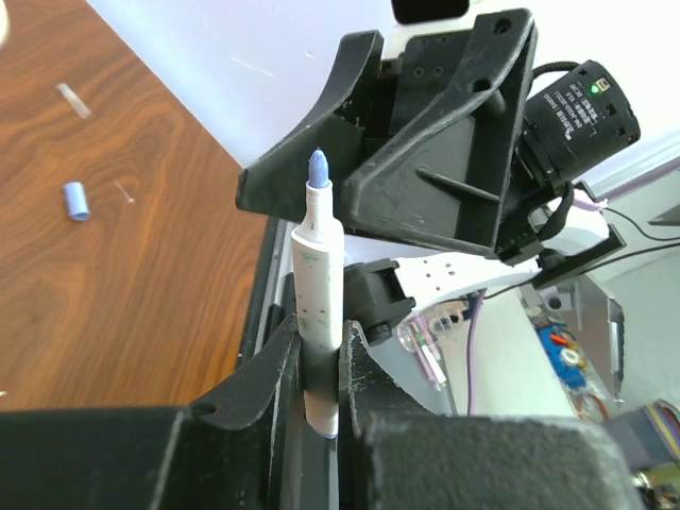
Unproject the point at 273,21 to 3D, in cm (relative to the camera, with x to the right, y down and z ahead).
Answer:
(-9.9, -32.1, 55.6)

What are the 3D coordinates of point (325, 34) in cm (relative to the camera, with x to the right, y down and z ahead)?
(-2.9, -30.8, 56.6)

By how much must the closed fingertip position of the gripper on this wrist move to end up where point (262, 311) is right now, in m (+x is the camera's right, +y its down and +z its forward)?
(-0.093, 0.040, 0.350)

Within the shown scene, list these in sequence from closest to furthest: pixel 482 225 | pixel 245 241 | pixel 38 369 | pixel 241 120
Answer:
pixel 482 225, pixel 38 369, pixel 245 241, pixel 241 120

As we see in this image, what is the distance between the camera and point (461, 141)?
6.36 inches

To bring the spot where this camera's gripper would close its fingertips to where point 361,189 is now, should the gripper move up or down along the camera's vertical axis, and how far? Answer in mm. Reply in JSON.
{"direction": "up", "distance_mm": 44}

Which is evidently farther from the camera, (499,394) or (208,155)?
(499,394)

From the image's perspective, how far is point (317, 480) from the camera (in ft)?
1.387

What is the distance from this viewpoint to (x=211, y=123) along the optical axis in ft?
2.087

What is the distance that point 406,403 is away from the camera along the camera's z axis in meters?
0.078

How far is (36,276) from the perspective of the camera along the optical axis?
284 millimetres

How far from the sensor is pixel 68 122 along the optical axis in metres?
0.374

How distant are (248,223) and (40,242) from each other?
0.284m

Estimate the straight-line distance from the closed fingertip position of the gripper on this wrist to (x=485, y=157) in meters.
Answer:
0.094

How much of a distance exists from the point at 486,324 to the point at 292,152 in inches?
112.85

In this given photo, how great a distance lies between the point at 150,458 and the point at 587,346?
0.871m

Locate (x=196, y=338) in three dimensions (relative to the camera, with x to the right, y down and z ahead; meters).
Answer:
(-0.140, 0.074, 0.384)

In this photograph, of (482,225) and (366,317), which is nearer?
(482,225)

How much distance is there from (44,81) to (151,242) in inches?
6.79

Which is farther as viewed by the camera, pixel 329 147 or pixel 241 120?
pixel 241 120

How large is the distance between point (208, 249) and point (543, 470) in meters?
0.466

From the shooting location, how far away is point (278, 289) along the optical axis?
0.549 metres

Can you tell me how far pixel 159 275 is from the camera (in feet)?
1.257

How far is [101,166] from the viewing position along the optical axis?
38.4 centimetres

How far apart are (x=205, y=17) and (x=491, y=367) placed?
255.9 cm

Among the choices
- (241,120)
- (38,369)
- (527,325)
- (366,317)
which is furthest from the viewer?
(527,325)

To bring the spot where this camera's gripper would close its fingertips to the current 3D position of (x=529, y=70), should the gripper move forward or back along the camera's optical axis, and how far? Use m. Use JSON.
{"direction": "forward", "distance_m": 0.022}
